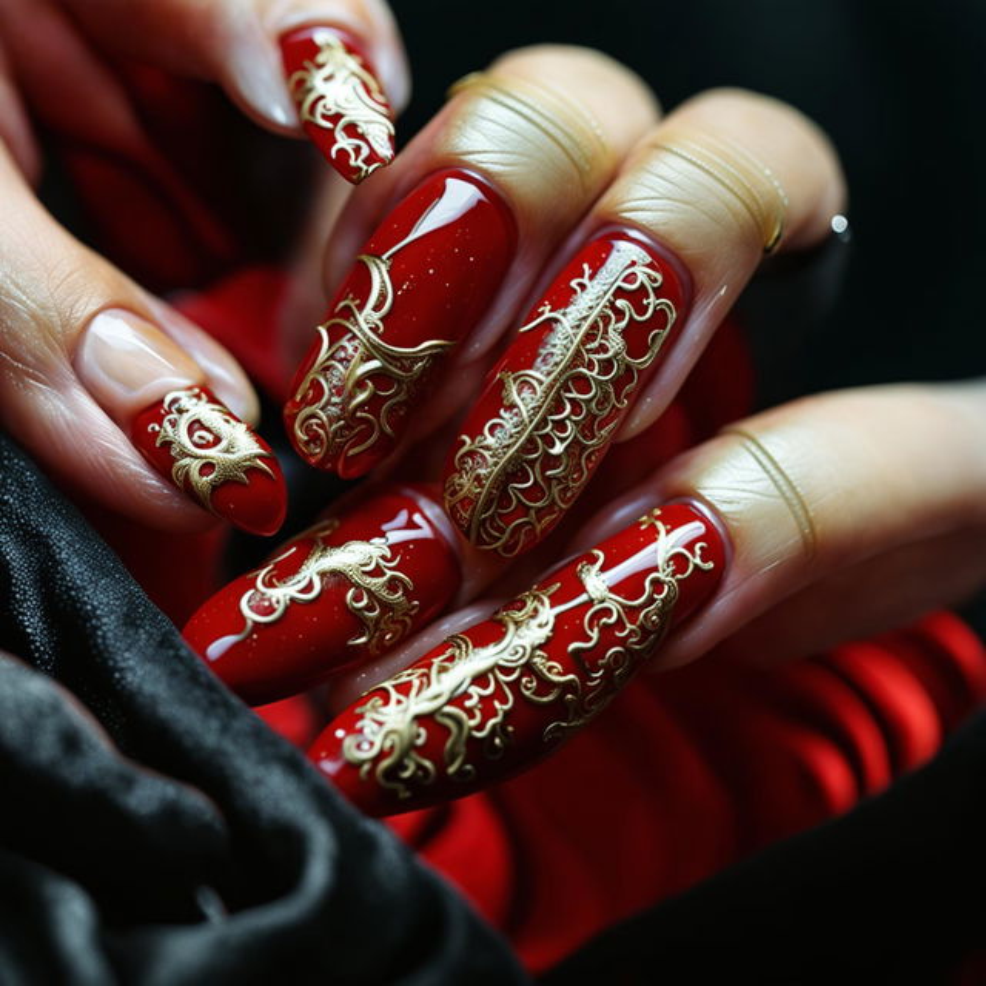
distance from camera to the gold band on finger at (737, 179) = 171 mm
